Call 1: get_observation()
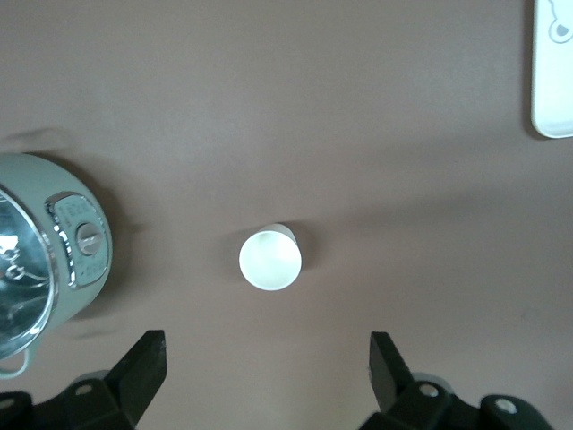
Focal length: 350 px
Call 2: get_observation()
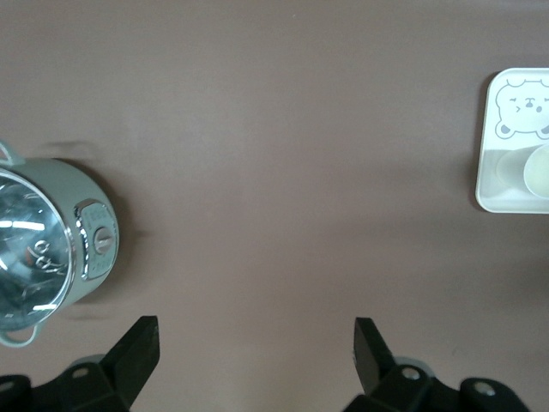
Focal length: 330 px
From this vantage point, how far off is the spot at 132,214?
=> Roughly 578 millimeters.
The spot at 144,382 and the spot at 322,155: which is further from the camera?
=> The spot at 322,155.
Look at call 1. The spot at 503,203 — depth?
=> Roughly 483 millimeters.
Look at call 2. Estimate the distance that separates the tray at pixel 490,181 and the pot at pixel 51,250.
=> Roughly 704 millimeters.
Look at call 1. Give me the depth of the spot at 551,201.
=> Roughly 480 millimeters.
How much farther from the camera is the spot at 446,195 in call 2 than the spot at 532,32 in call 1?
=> 109 millimeters.
